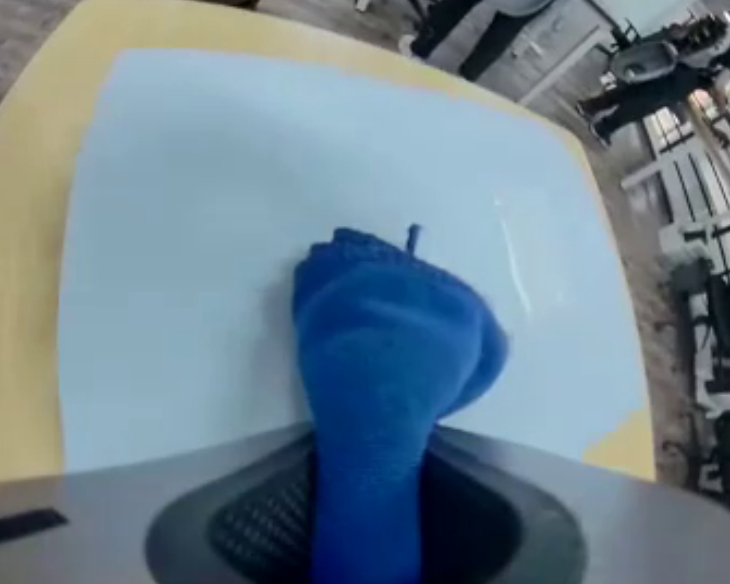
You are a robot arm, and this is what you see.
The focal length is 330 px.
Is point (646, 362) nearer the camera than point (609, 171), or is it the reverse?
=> Looking at point (646, 362) and point (609, 171), what sits nearer the lens is point (646, 362).
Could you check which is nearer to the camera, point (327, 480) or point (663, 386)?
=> Comparing how far point (327, 480) and point (663, 386) are from the camera, the nearer is point (327, 480).
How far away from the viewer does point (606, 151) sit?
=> The z-distance from the camera to point (606, 151) is 7.2 ft.
